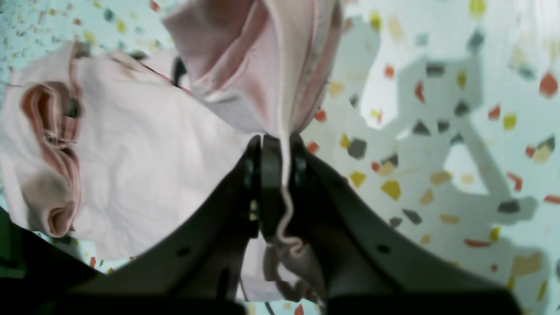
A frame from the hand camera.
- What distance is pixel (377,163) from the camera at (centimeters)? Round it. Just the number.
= 18
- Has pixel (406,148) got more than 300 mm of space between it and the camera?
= No.
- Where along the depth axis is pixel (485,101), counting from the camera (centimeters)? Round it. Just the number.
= 16
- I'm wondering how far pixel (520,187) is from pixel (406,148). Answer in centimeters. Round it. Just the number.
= 7
